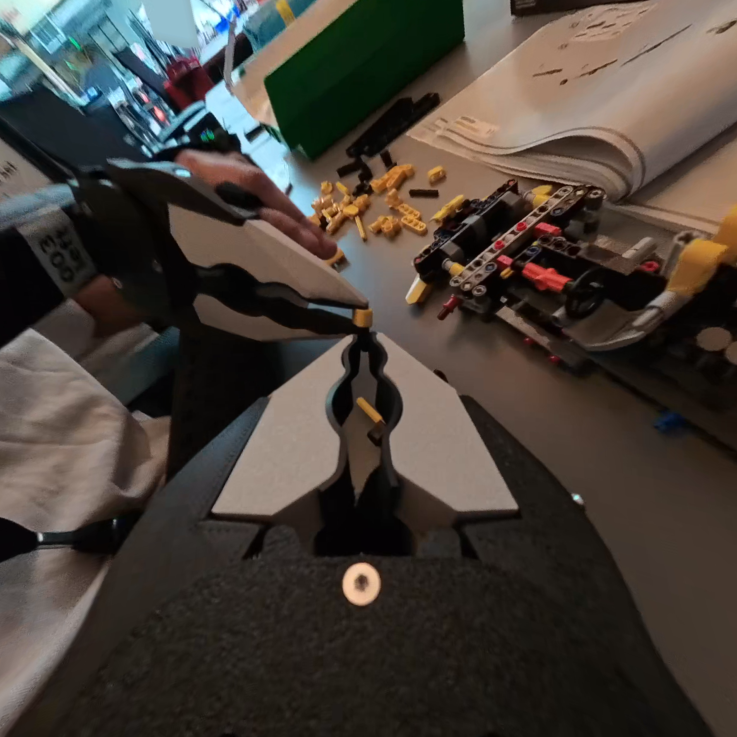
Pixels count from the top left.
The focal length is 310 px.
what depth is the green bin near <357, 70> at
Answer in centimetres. 39.5
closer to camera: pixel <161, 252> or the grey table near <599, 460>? grey table near <599, 460>
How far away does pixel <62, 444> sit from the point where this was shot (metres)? 0.198
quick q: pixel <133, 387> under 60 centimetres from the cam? yes
